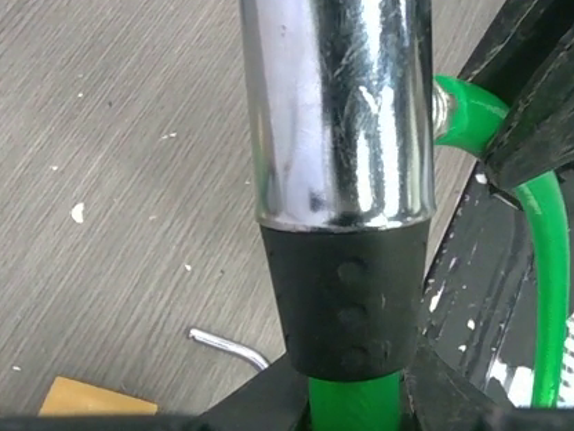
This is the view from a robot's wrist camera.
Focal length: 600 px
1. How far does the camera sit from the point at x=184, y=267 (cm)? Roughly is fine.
34 centimeters
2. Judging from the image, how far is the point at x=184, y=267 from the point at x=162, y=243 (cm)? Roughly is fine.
2 centimeters
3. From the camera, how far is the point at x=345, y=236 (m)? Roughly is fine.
0.07 meters
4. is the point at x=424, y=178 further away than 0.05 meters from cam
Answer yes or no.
Yes
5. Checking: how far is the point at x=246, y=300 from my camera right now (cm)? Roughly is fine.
34 centimeters
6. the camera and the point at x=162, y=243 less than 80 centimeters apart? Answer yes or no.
Yes
